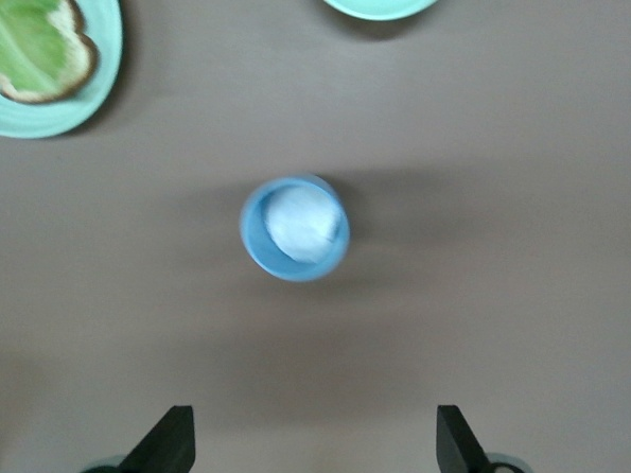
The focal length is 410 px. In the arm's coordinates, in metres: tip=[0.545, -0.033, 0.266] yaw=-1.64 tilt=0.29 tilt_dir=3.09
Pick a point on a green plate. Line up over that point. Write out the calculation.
Green plate: at (22, 121)
Going straight down, the gripper lands at: (328, 246)
Gap right in the image: about -0.274 m
Gap up in the image: about 0.104 m
Image right, in the arm's axes = (cos(yaw), sin(yaw)) = (cos(-1.64), sin(-1.64)) = (-0.069, -0.998)
Image up, in the arm's axes = (-sin(yaw), cos(yaw)) = (0.998, -0.069)
Move = gap right * image right + gap up * image up = -0.274 * (-0.069, -0.998) + 0.104 * (0.998, -0.069) = (0.123, 0.266) m
New position = tip + move = (0.545, -0.033) + (0.123, 0.266) = (0.668, 0.233) m
Distance to move = sqrt(0.123^2 + 0.266^2) = 0.293 m
Lined up before the move (within 0.02 m)? 0.293 >= 0.02, so no
